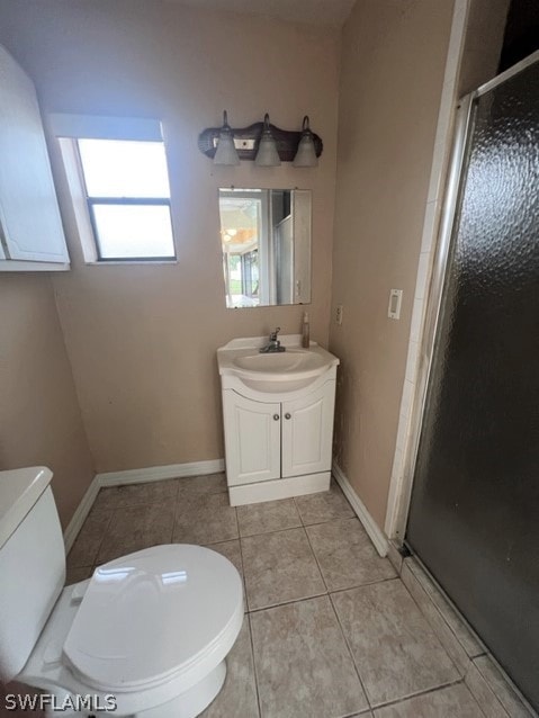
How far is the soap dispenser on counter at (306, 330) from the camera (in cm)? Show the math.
Edges: (306, 311), (305, 348)
Physical size ≈ 22.6 cm
Size in the image = sqrt((306 - 305)^2 + (348 - 311)^2) = 37 px
Focal length ≈ 300 px
Depth = focal length * physical size / size in the image = 300 * 22.6 / 37 = 183.2 cm
